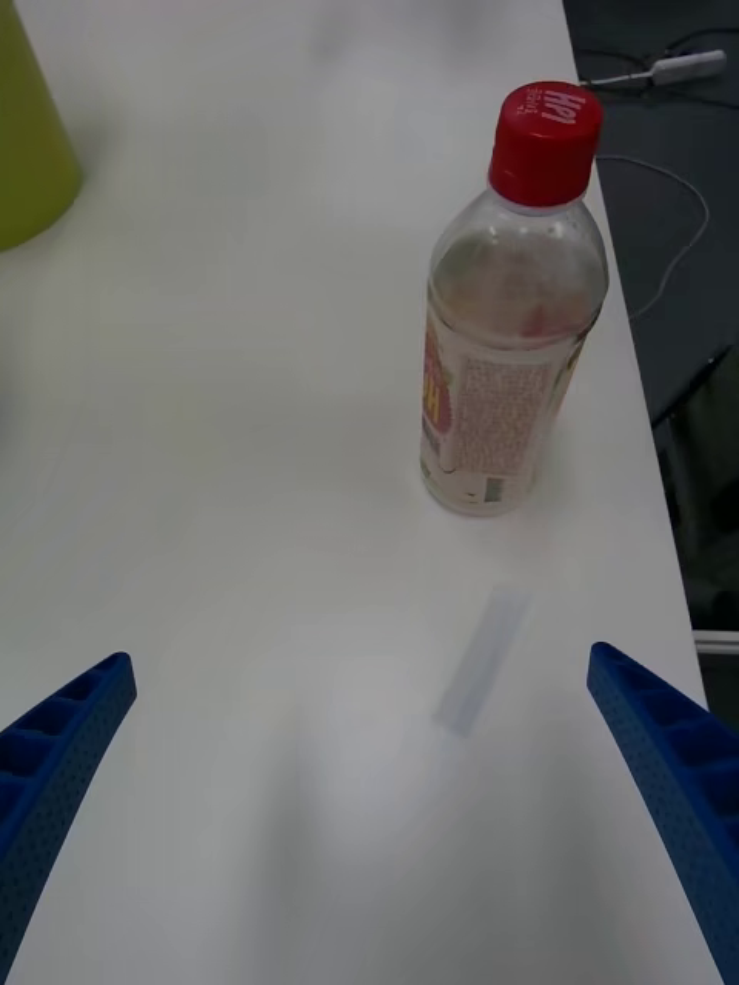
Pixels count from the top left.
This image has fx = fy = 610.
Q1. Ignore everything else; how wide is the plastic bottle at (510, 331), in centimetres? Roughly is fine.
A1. 6 cm.

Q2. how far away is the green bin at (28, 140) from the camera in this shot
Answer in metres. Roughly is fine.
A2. 0.44 m.

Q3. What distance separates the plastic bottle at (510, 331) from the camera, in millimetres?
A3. 218 mm.

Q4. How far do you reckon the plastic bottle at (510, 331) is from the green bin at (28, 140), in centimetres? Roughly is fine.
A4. 42 cm.

